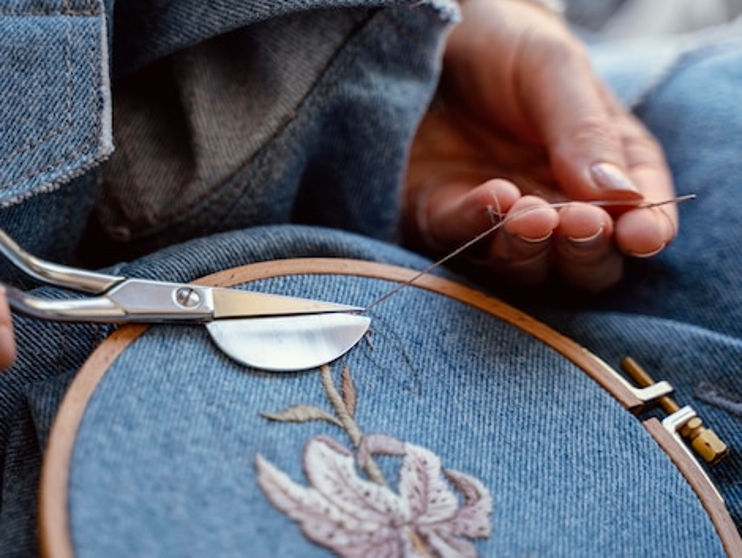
### Say which is more distant from the camera: the spot at x=515, y=92 or the scissors.
the spot at x=515, y=92

### What's the 3D distance the hoop tightening screw located at x=690, y=427 to the scissors located at x=174, y=301? No need to be exact.
14 centimetres

### In three-dimensional space, how far apart are the spot at x=420, y=440 and the spot at x=515, y=92? No need to be exact.
17 centimetres

